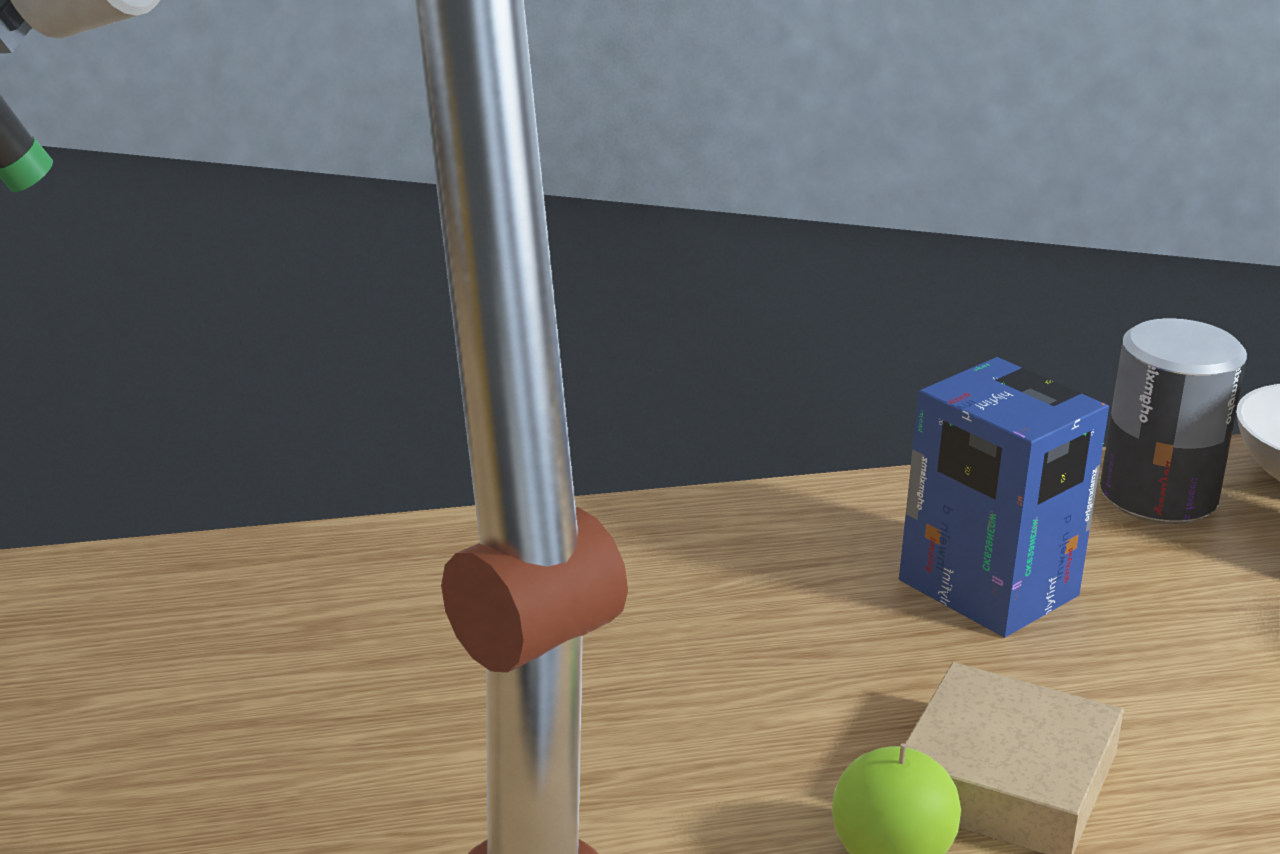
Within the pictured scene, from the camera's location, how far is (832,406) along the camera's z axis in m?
3.223

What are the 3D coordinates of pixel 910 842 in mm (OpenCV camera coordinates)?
(124, 190, 918)

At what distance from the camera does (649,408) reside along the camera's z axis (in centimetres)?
319.8

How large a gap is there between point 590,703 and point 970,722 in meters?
0.200

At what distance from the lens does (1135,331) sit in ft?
4.050

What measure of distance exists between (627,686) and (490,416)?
0.338m

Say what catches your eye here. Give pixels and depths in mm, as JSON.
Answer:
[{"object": "box", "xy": [1001, 494], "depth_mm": 1096}]

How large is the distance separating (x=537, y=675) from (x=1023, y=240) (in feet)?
10.430

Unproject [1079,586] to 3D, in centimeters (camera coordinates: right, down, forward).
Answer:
(25.5, 9.3, 116.5)

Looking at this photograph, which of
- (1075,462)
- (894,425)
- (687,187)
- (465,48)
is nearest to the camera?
(465,48)

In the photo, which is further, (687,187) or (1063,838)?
(687,187)

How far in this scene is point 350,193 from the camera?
397.9 centimetres

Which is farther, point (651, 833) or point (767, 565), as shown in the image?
point (767, 565)

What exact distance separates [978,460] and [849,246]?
9.008 feet

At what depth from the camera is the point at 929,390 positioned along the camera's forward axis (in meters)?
1.119

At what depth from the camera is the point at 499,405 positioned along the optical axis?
771 millimetres

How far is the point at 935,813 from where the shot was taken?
36.25 inches

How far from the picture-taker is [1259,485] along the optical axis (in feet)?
4.244
